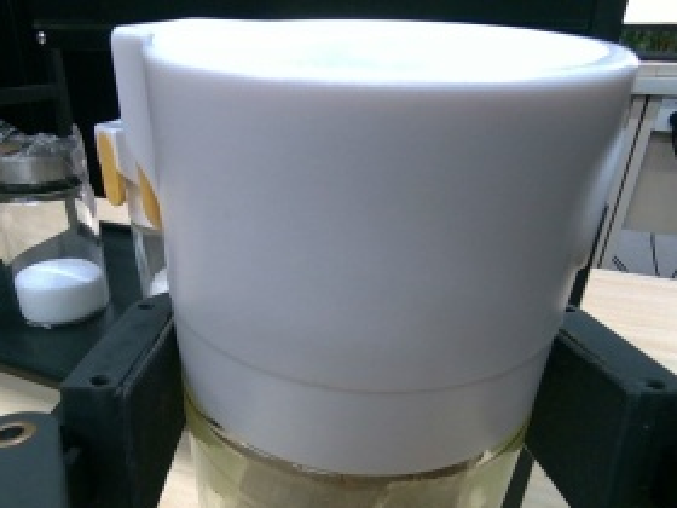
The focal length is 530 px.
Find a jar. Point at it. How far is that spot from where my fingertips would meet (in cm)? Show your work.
Where the fingertips would meet: pixel (340, 321), depth ≈ 11.2 cm
Jar: pixel (42, 199), depth ≈ 29.4 cm
Ahead = object depth − fingertip depth = 29.4 − 11.2 = 18.2 cm
Right of the fingertips ≈ -15.3 cm
Down from the fingertips ≈ -5.7 cm
Total distance = √(ahead² + right² + down²) = √(18.2² + (-15.3)² + (-5.7)²) = 24.5 cm
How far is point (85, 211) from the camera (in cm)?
31.5
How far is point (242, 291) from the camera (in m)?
0.053
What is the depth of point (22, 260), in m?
0.308
